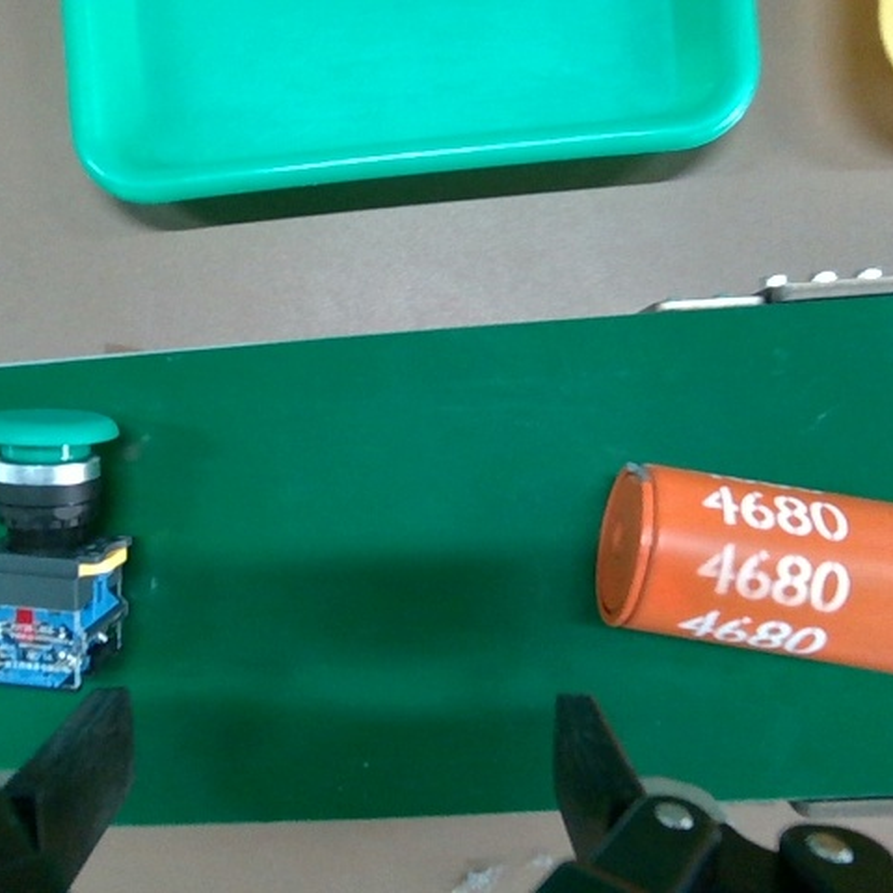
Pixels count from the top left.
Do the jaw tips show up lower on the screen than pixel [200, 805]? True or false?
false
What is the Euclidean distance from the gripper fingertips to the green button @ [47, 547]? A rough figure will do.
104 mm
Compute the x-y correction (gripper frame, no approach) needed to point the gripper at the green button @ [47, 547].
89 mm to the left, then 27 mm up
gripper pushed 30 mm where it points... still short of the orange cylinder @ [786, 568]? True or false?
false
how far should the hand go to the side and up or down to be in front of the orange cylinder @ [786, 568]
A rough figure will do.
109 mm to the right, then 27 mm up
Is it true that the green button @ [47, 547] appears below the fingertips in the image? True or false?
false
